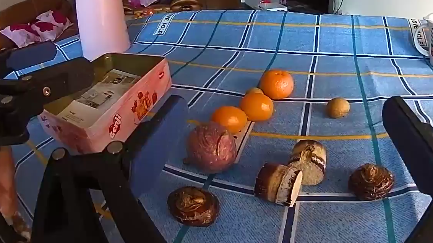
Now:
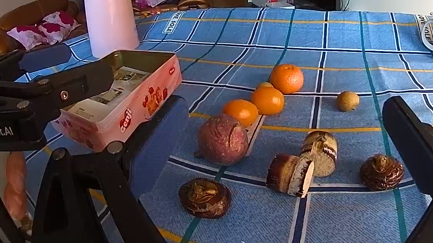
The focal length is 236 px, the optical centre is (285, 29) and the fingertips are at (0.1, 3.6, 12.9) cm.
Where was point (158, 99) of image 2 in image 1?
[147, 104]
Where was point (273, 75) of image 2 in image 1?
[263, 80]
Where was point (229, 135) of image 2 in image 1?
[216, 144]
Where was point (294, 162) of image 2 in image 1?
[282, 172]
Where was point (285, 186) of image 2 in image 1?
[273, 195]
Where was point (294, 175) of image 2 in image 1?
[282, 185]
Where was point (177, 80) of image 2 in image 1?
[167, 84]
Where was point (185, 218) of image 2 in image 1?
[174, 226]
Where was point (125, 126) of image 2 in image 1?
[114, 131]
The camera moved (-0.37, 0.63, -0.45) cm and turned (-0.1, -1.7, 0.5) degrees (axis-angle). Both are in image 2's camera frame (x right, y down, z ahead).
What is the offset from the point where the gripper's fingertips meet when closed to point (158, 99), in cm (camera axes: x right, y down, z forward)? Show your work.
Same point in image 1: (147, 104)
Lens distortion: too large to triangulate
Depth ~ 27.5 cm
Right of the camera ~ -17.2 cm
Down from the camera ~ 9.5 cm
Offset = (right, down, depth) - fingertips = (-17.2, 9.5, 27.5) - (0.1, 3.6, 12.9) = (-17.3, 5.9, 14.6) cm
Would the fingertips close on that exact spot? no
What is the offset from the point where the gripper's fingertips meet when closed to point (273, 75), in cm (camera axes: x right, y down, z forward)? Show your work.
Same point in image 1: (263, 80)
Lens distortion: small
Without the rotation = (263, 80) rotated by (0.1, 1.7, -0.5) degrees = (270, 80)
Disparity in y = 80 - 75 = 5 px, too small to triangulate
Depth ~ 32.0 cm
Right of the camera = (x - centre x) * depth / focal length = (273 - 285) * 32.0 / 236 = -1.6 cm
Down from the camera = (y - centre y) * depth / focal length = (75 - 29) * 32.0 / 236 = 6.2 cm
Offset = (right, down, depth) - fingertips = (-1.6, 6.2, 32.0) - (0.1, 3.6, 12.9) = (-1.7, 2.6, 19.1) cm
Would the fingertips close on that exact spot? no
